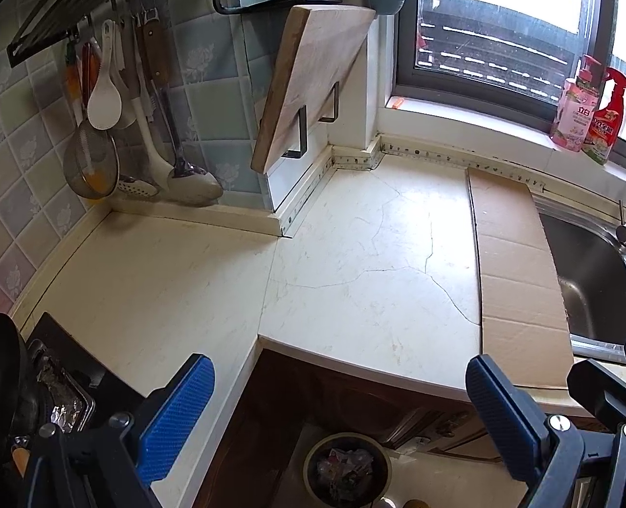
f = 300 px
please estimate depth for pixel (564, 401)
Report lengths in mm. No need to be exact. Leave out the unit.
259
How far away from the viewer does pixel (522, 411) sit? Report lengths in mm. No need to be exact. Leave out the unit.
61
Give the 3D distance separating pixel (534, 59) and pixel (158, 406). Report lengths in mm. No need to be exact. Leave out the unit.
927
